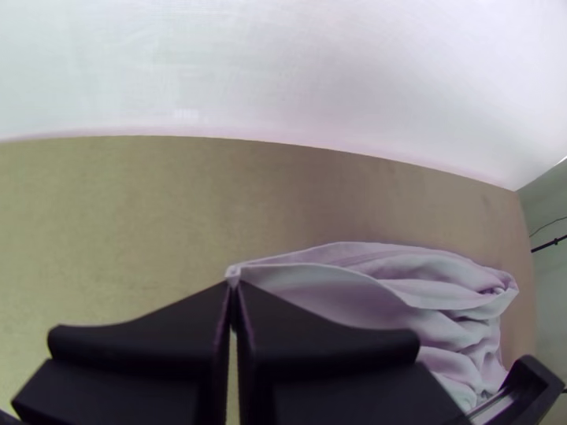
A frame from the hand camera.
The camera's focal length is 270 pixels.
What's the range from the camera to the spot at (146, 125)?

~23.9 cm

Depth-wise, how much farther is the spot at (441, 285) than the spot at (183, 92)?

~5.8 cm

the spot at (94, 148) further from lens than the spot at (166, 119)
True or false?

False

From where the camera stands, is the spot at (192, 112) or the spot at (22, 69) closer?

The spot at (22, 69)

Estimate, in the real 3D scene, the distance from the spot at (22, 69) to the spot at (192, 112).

~17.6 cm

